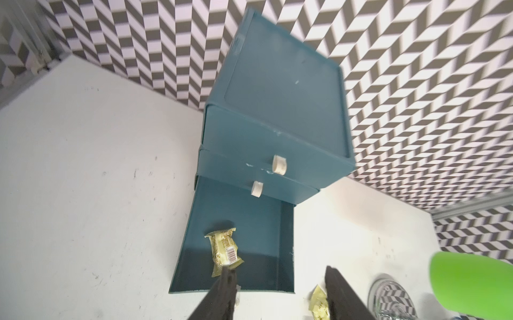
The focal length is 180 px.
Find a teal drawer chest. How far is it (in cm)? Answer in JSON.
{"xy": [277, 110], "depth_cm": 20.3}
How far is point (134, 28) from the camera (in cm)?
32.3
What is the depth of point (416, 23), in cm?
26.7
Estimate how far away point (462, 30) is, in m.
0.264
